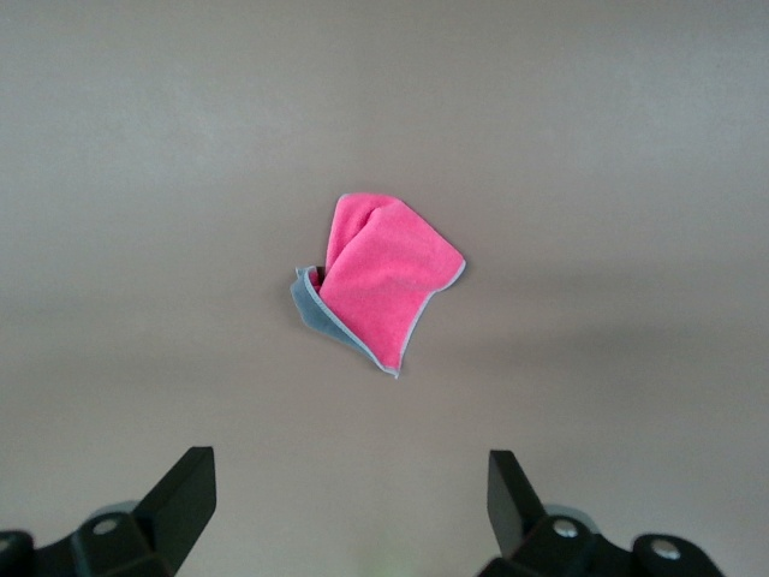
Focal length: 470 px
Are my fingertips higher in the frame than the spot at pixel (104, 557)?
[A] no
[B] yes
[B] yes
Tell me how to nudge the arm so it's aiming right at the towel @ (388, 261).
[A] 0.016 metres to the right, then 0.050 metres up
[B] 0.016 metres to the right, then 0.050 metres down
[A] 0.016 metres to the right, then 0.050 metres up
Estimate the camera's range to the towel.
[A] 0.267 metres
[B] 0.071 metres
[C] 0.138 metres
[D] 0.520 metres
[D] 0.520 metres
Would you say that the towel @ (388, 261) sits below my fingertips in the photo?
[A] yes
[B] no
[B] no
